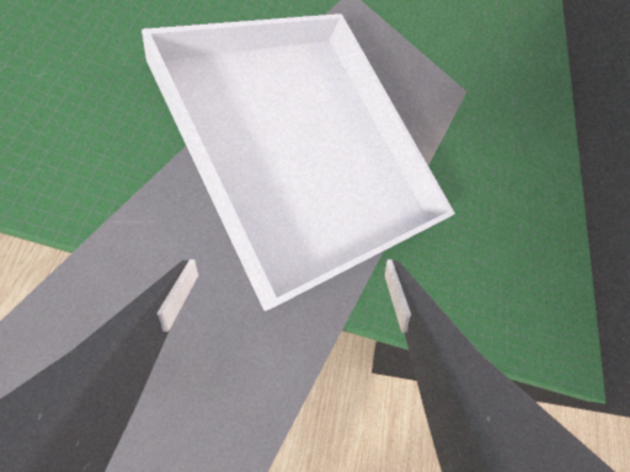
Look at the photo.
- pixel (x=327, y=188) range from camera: 380 millimetres.
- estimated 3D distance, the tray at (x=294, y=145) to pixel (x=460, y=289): 273 millimetres.
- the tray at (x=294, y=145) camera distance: 382 millimetres.
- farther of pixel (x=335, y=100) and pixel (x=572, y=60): Pixel (x=572, y=60).
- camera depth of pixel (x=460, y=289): 411 millimetres.
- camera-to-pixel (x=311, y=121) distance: 401 millimetres.
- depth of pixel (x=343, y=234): 369 millimetres.
